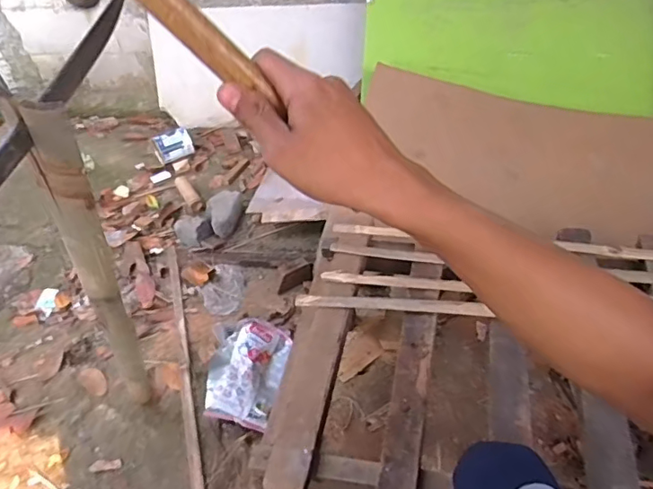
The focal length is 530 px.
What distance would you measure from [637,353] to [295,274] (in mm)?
1197

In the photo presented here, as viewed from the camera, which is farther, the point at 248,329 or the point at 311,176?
the point at 248,329

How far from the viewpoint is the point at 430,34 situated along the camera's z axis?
1799 mm

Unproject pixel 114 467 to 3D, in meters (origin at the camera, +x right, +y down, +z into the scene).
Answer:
(-0.472, 0.499, 1.174)

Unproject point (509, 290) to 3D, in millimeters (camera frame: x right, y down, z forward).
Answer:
(120, 31, 351)

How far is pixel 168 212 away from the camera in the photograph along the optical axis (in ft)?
5.963

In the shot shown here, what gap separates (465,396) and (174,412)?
2.242 feet

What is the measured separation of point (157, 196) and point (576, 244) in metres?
1.366

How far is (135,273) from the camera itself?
161.4cm

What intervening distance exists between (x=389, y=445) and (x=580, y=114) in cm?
113.2

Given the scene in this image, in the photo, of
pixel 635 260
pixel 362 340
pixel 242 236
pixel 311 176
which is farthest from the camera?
pixel 242 236

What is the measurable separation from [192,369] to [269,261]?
40.9 cm

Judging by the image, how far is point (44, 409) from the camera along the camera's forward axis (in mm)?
1291

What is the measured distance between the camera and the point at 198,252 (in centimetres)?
164.6

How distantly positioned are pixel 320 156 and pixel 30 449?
124.5 centimetres

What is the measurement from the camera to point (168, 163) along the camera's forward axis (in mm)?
2060

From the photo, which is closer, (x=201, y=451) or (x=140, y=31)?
(x=201, y=451)

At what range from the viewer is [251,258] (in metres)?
1.632

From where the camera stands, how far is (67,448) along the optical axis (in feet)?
4.008

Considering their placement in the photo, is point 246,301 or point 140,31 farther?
point 140,31

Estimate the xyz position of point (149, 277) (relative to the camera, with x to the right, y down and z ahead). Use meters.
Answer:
(-0.536, 0.103, 1.606)

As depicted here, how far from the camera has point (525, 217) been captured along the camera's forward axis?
1601mm

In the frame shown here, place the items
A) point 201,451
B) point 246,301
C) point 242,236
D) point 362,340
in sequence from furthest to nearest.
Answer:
point 242,236 → point 246,301 → point 362,340 → point 201,451
